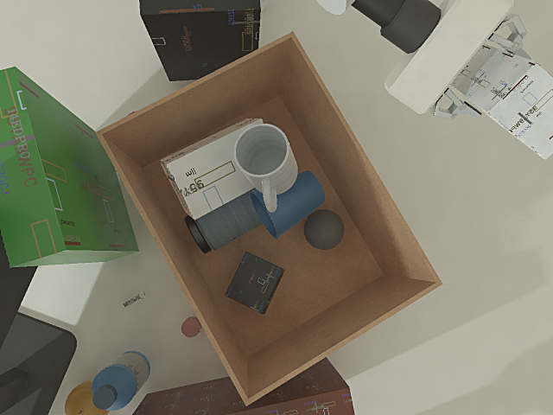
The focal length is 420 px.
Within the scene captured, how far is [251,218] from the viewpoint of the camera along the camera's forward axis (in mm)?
700

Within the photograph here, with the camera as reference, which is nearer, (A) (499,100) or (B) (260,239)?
(A) (499,100)

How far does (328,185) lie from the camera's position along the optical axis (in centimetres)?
78.8

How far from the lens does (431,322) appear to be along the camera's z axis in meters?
0.777

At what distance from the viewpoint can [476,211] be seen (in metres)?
0.806

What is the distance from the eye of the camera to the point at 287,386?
0.628 metres

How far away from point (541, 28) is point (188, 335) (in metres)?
0.910

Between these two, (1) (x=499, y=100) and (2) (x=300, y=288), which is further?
(2) (x=300, y=288)

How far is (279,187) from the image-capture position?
0.596 meters

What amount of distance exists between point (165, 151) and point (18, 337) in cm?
40.0

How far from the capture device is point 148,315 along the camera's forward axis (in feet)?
2.437

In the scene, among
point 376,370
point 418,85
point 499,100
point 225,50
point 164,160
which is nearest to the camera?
point 499,100

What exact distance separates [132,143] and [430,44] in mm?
430

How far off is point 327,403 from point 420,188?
0.430 metres

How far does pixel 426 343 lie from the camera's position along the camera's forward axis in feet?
2.534

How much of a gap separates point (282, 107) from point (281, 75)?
0.097 m

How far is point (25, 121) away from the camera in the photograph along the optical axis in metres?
0.457

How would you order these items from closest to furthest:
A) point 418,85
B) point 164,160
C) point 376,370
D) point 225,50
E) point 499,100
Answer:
point 499,100 < point 418,85 < point 164,160 < point 225,50 < point 376,370

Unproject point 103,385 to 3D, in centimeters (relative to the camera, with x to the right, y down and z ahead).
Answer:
(-24.7, 25.3, 60.1)

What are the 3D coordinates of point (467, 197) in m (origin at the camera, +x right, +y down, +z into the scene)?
(0.366, -0.019, 0.808)

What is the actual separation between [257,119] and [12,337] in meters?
0.550

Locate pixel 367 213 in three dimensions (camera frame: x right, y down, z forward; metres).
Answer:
(0.146, 0.009, 0.678)
